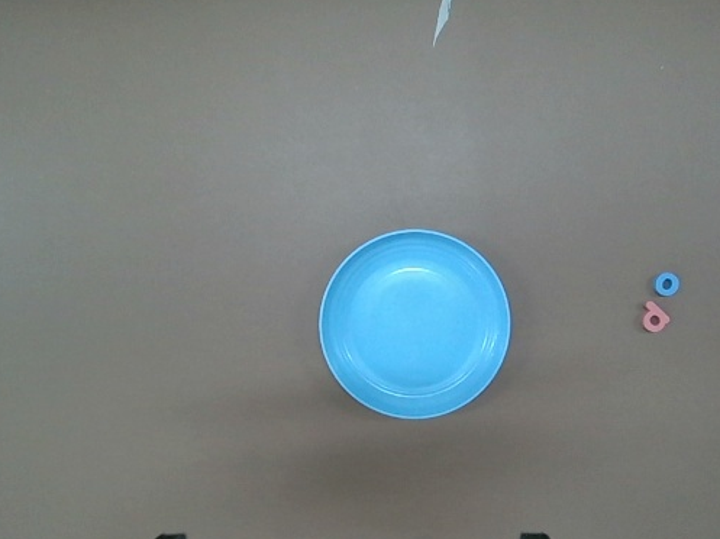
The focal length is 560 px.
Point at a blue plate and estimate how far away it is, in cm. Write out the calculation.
Position in the image: (415, 325)
Edges: (319, 325), (510, 325)
Size in the image = 510 - 319 = 191 px
Actual size ≈ 19.8 cm
Distance from the camera = focal length * actual size / size in the image = 560 * 19.8 / 191 = 58.1 cm
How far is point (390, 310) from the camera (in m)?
0.597
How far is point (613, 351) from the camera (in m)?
0.607
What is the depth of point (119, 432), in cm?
62.3
